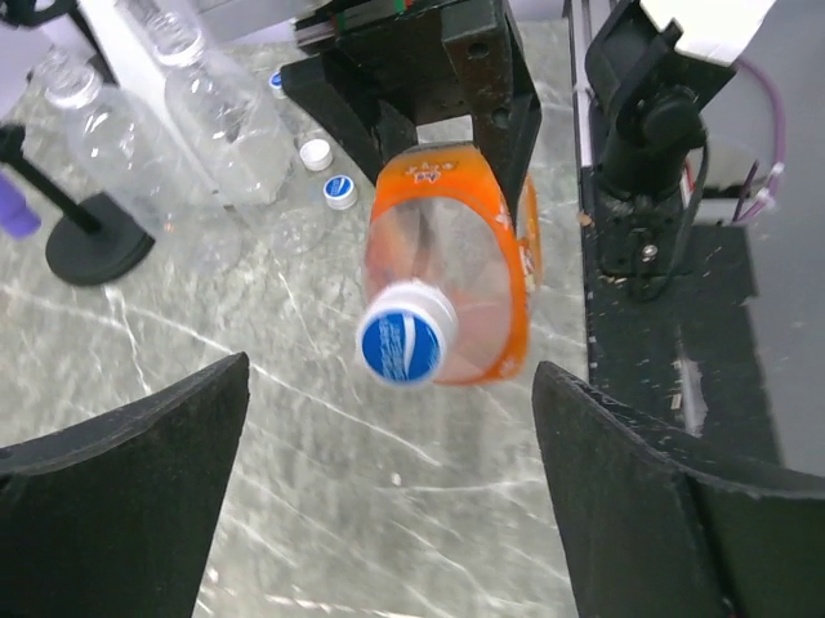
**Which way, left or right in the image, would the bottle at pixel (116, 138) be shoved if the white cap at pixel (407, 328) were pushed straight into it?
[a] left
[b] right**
[a]

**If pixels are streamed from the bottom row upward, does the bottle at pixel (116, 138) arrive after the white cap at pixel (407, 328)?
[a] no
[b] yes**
[b]

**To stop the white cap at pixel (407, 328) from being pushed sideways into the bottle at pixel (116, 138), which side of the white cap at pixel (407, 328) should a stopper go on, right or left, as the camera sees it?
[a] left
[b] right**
[a]

